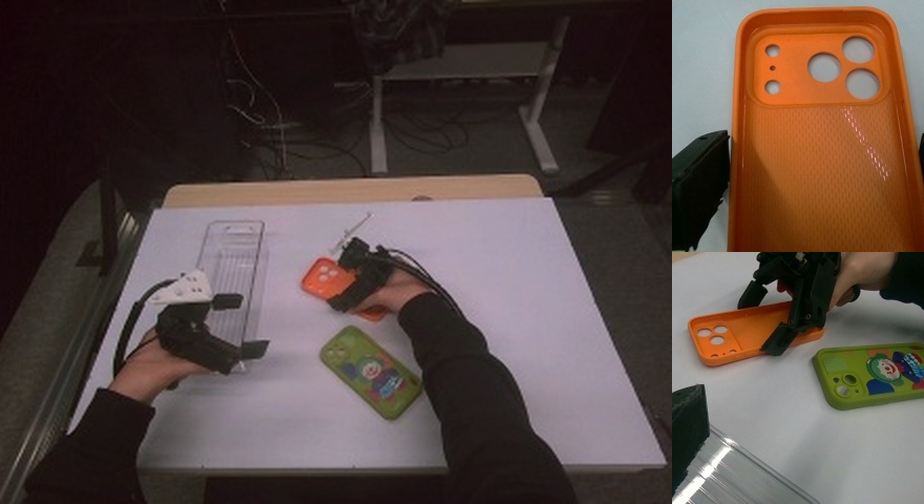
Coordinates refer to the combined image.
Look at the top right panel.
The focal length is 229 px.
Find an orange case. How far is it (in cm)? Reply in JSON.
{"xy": [821, 130], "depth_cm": 9.3}
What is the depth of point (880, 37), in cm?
10.3
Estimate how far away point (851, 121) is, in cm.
9.4
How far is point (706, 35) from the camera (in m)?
0.123
